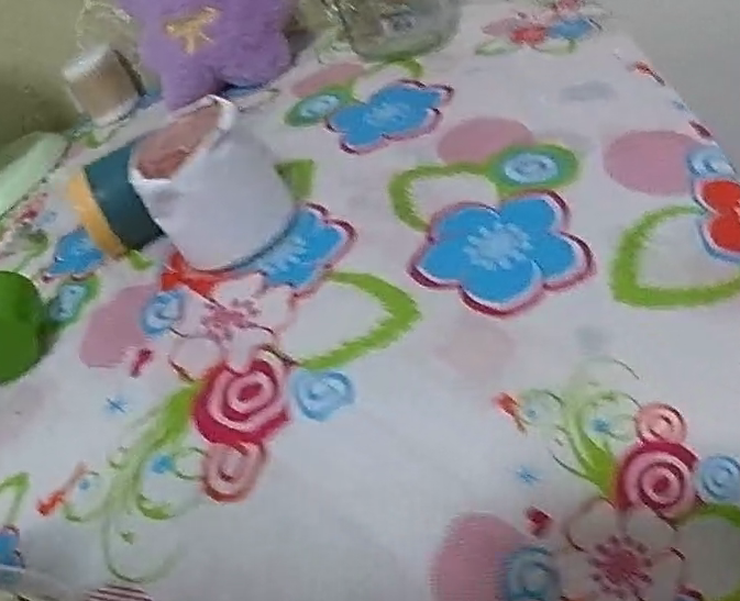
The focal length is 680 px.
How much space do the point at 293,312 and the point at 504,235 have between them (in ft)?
0.341

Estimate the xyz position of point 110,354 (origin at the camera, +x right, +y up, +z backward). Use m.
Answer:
(-0.137, -0.025, -0.341)

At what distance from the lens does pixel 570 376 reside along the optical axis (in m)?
0.240

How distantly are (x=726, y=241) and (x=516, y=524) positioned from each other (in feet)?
0.536

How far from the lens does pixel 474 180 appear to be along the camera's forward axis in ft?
1.152

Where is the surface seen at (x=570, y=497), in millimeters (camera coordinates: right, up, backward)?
(65, -61, -203)

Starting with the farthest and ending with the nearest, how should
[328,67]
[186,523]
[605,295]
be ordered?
[328,67]
[605,295]
[186,523]

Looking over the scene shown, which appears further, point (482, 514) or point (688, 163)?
point (688, 163)

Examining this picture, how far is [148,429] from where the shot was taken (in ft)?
0.946

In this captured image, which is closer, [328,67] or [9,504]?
[9,504]

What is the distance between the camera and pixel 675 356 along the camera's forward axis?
232 mm

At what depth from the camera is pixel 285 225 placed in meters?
0.362

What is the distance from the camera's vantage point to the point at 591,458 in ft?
0.694

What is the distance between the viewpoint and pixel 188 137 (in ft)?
1.083

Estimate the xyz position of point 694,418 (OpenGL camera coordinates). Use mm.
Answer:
(111, -35, -211)

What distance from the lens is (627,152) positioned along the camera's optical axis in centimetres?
33.7

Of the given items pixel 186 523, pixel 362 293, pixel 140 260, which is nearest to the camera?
pixel 186 523

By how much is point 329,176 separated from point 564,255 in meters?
0.164

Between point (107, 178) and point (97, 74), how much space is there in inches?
11.78

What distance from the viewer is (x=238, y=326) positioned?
31.9 cm

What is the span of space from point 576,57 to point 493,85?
0.216ft

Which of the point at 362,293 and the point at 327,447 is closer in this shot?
the point at 327,447

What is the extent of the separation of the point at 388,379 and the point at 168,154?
16.5 cm
